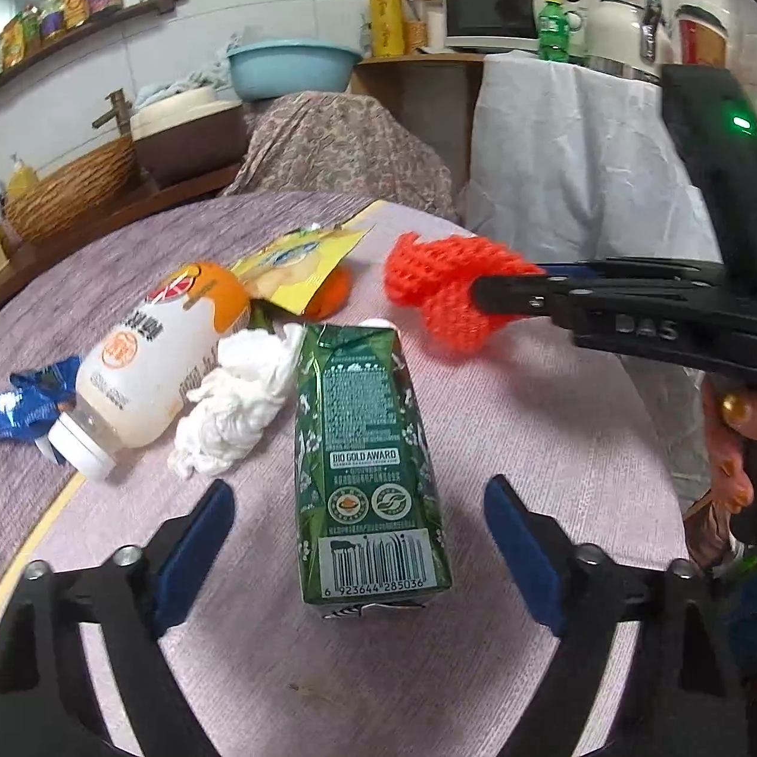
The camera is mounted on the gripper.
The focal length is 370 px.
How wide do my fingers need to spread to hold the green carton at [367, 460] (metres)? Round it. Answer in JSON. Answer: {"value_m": 0.05}
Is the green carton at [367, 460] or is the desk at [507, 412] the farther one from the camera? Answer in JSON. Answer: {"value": "desk"}
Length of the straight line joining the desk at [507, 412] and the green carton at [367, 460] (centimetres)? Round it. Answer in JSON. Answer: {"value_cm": 10}
